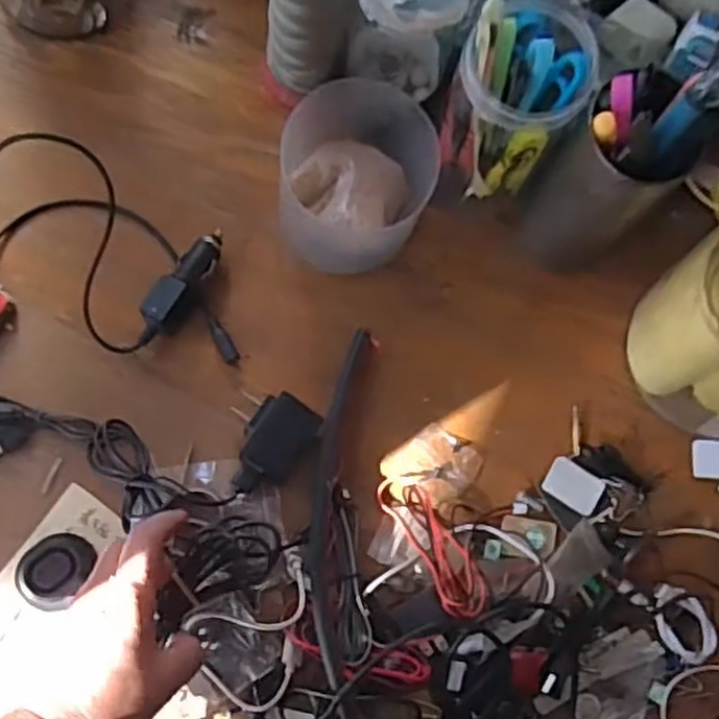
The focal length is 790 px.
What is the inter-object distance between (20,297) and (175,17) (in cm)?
22.6

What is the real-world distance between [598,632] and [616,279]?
9.61 inches

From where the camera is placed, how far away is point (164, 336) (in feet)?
1.708

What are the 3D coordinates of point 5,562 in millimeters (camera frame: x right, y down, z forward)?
(-224, 129, 460)

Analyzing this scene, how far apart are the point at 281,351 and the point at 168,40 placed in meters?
0.234

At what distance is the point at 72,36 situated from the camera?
585 mm

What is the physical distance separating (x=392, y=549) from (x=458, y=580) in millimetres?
46

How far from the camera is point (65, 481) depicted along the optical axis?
0.485 metres

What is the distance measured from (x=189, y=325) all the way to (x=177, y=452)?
8.6cm

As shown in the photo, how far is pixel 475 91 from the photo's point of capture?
1.613 feet

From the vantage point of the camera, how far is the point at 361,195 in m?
0.538

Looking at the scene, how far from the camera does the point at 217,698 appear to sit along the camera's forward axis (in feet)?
1.456

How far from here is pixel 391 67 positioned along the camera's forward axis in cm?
59.1

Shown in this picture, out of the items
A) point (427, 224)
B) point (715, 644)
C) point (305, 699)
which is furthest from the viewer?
point (427, 224)

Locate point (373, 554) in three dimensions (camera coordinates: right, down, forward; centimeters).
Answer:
(0.7, 12.7, 48.9)

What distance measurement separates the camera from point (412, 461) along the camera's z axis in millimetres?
520

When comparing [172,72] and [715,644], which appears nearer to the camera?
[715,644]

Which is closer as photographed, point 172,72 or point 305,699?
point 305,699

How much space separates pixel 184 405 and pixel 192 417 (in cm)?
1.0

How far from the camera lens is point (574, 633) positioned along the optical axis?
47.8 centimetres

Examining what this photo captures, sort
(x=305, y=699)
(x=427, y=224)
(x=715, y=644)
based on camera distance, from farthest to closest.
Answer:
(x=427, y=224)
(x=715, y=644)
(x=305, y=699)

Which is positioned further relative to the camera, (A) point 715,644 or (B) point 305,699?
(A) point 715,644

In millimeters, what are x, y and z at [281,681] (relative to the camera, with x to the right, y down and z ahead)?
(-48, 200, 451)
